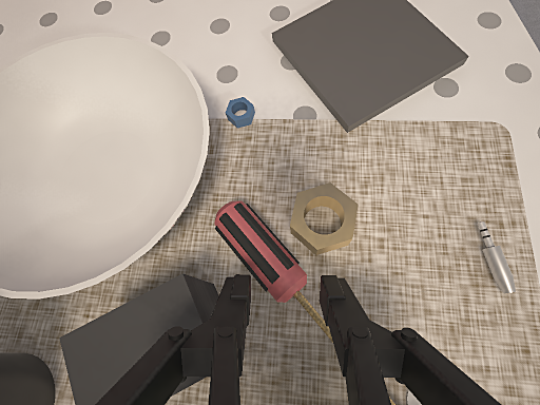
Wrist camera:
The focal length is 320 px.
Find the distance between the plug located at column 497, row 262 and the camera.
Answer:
Approx. 6.2 inches
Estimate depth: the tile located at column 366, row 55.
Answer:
Approx. 8.1 inches
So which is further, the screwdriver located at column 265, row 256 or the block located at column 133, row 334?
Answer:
The screwdriver
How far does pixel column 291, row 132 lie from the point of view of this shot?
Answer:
Approx. 7.9 inches
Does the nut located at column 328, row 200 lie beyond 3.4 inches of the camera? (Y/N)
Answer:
Y
